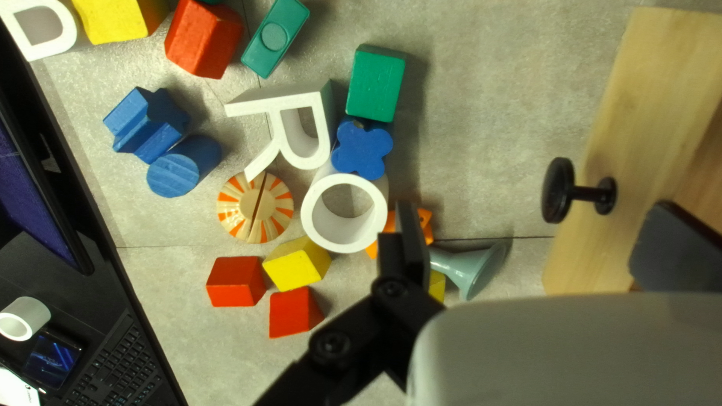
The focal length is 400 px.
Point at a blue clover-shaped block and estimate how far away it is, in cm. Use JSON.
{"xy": [364, 147], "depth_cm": 26.2}
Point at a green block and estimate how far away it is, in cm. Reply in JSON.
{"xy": [379, 64], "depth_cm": 24.3}
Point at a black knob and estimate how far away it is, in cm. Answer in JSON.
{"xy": [560, 192], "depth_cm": 17.7}
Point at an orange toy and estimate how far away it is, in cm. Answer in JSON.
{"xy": [207, 26], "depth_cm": 23.8}
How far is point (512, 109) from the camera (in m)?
0.28
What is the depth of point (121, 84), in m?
0.30
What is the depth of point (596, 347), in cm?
7.1
